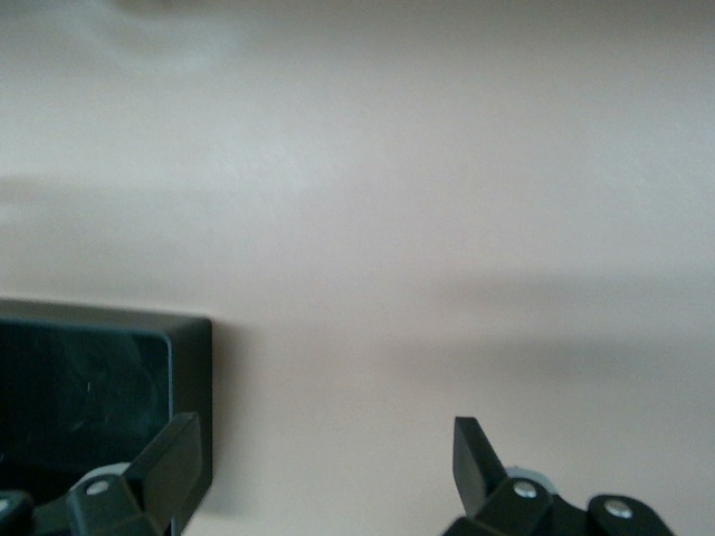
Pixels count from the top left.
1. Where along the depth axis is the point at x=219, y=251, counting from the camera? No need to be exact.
498 millimetres
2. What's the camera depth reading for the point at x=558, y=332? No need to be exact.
453 millimetres
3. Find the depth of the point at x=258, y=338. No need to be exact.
504 millimetres
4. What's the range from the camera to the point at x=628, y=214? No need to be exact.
430 millimetres
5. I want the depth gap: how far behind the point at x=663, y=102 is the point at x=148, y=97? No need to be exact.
76 millimetres
